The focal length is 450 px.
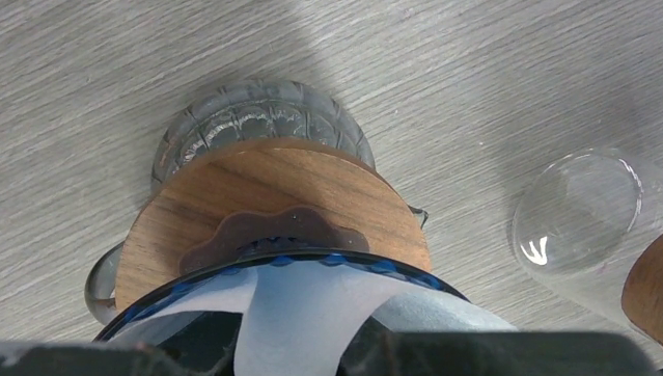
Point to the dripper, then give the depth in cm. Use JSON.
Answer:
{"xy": [271, 204], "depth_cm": 13.6}

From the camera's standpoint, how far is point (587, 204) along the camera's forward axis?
0.929 feet

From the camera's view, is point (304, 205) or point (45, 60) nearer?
point (304, 205)

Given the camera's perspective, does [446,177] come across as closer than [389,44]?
No

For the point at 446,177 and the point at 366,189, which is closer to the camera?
the point at 366,189

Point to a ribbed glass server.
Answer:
(256, 118)

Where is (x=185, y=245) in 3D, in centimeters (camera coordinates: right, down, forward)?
(-4.6, 1.8, 13.7)

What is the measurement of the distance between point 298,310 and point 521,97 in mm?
208

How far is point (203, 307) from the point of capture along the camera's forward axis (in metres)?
0.092

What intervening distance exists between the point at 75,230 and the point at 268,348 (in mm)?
196

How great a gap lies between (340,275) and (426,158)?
162 mm

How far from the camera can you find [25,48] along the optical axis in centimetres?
19.4

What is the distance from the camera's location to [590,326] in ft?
1.059

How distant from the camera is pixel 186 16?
0.667ft

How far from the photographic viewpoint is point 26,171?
21.1 cm

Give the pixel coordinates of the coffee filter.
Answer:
(293, 311)

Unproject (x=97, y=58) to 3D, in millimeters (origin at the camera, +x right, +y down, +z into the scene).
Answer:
(-109, -60, 201)

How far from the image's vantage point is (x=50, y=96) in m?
0.202

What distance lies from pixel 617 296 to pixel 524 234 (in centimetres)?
7.1

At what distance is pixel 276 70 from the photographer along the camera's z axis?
22.0cm
